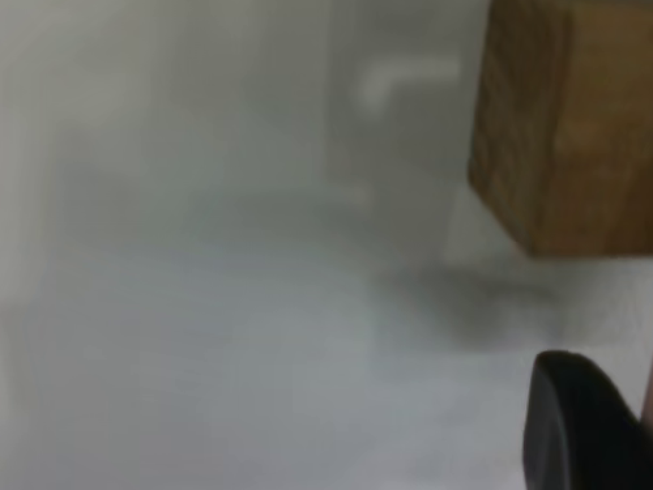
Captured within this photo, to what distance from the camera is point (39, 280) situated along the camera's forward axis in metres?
0.127

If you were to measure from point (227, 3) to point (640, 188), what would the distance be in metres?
0.061

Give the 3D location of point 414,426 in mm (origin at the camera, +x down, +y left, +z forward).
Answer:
(33, -16, 147)

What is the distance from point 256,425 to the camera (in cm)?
14.3

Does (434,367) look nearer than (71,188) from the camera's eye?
No

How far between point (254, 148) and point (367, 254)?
26 mm

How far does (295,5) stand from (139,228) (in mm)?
42

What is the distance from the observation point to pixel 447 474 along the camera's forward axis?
5.99 inches

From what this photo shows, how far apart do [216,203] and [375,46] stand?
3.4 centimetres

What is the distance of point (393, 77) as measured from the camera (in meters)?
0.120

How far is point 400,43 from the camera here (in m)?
0.118

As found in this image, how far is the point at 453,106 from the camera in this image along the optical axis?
0.123 metres

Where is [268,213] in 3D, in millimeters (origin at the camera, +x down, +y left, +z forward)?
(-5, 9, 127)

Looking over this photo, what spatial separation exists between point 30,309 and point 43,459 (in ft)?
0.096

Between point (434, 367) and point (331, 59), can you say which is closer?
point (331, 59)

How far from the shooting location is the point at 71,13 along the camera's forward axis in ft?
0.367

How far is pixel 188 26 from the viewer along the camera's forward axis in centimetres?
11.4

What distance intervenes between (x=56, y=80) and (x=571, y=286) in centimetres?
9.0

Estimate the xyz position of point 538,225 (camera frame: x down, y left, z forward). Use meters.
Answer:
(-0.003, -0.027, 0.102)

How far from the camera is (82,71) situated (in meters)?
0.115
